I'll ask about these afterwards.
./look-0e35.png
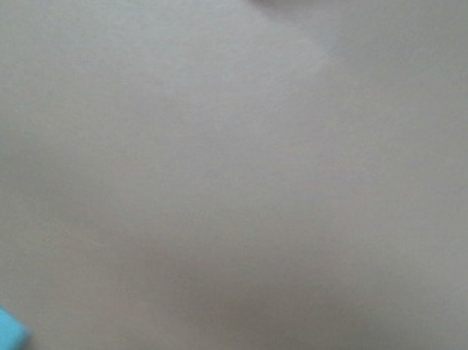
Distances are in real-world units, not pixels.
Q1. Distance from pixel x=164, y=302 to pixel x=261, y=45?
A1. ~14.4 cm

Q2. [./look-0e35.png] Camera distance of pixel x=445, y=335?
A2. The depth is 29.9 cm.

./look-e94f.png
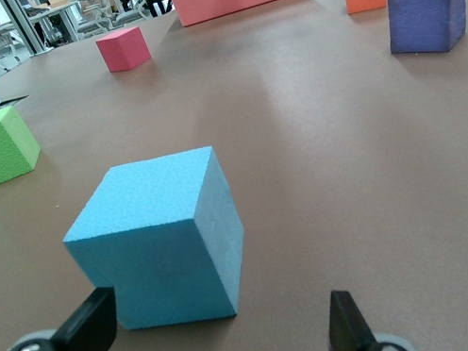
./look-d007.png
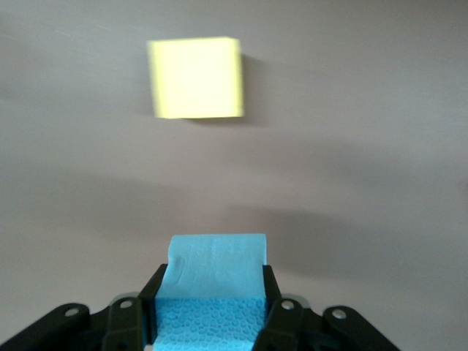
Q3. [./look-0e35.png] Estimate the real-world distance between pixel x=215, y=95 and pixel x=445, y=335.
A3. 17.2 cm or so.

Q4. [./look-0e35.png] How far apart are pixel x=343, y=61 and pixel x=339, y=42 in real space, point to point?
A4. About 0.9 cm apart.

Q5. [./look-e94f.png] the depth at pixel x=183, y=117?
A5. Roughly 41.3 cm.

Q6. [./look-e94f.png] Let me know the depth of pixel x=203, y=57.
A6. Estimated at 60.2 cm.

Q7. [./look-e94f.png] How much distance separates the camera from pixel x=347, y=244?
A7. That's 19.5 cm.

